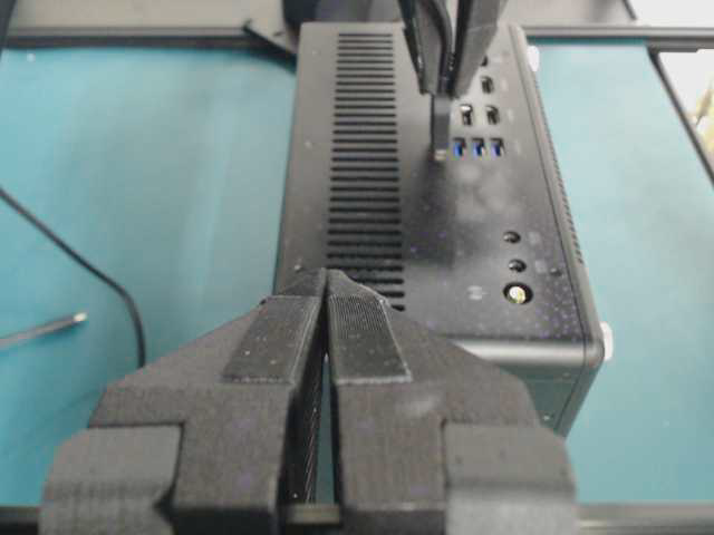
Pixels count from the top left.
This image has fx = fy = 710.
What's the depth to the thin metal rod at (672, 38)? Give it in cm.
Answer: Approximately 69.7 cm
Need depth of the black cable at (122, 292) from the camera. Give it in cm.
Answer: Approximately 49.6 cm
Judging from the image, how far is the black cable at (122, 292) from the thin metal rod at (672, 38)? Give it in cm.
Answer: Approximately 57.3 cm
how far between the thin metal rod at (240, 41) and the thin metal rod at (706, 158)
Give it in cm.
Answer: Approximately 43.6 cm
